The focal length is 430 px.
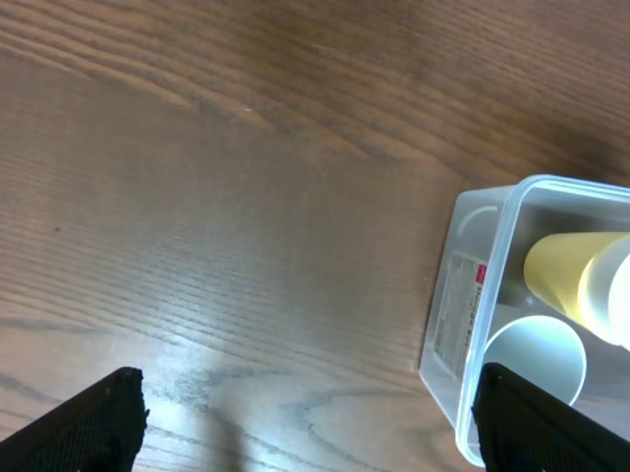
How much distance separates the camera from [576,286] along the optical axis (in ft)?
0.905

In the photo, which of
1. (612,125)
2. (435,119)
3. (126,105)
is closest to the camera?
(126,105)

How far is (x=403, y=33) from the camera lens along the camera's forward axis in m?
0.327

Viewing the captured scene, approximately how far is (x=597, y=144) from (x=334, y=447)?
33.7cm

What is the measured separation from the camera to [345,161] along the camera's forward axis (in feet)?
1.090

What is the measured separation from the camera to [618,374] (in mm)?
388

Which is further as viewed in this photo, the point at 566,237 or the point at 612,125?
the point at 612,125

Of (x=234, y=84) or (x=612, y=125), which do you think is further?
(x=612, y=125)

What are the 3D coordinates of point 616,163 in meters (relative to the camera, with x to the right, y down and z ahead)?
(0.254, -0.061, 0.365)

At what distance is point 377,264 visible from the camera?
34.5 cm

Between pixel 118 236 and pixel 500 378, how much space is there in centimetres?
29.6

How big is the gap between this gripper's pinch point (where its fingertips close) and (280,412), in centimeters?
27.8

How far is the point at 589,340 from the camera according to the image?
1.245ft

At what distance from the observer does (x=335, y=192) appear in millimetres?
334

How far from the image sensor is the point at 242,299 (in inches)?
13.13

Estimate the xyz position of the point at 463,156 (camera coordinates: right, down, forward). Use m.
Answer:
(0.119, -0.064, 0.345)

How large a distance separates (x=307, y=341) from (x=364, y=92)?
0.659ft

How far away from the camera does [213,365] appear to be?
0.336 m

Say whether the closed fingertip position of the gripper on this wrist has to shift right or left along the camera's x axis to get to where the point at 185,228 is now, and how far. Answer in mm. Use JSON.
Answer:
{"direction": "left", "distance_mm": 94}

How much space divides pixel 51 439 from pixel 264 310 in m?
0.275

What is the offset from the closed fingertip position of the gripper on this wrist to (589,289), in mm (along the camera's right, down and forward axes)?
(172, -1, 169)

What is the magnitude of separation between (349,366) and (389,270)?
0.086 m

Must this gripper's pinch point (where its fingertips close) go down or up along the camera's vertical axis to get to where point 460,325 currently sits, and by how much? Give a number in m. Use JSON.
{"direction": "down", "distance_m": 0.027}

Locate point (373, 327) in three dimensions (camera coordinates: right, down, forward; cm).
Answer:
(4.8, 7.5, 35.1)

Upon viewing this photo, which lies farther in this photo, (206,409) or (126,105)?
(206,409)

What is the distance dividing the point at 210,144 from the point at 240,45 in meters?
0.076

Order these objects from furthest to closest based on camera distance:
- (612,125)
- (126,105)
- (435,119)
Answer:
1. (612,125)
2. (435,119)
3. (126,105)
